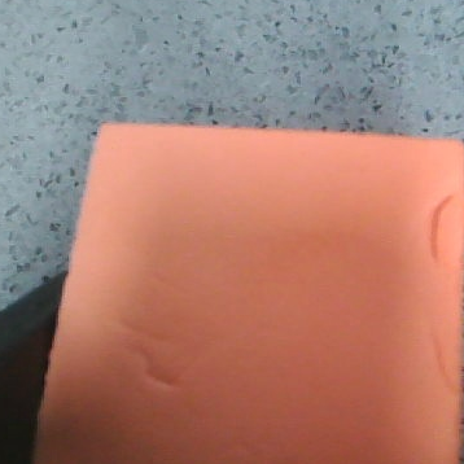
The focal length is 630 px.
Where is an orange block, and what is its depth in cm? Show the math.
Location: (259, 340)
Edge pixels: (61, 312), (461, 324)
Apparent span = √((461 - 61)² + (324 - 312)²) = 400 px
Real span ≈ 6.0 cm
Depth = focal length · real span / apparent span = 630 · 6.0 / 400 = 9.4 cm
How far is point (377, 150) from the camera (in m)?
0.098
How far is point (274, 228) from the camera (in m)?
0.097
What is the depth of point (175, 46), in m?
0.178
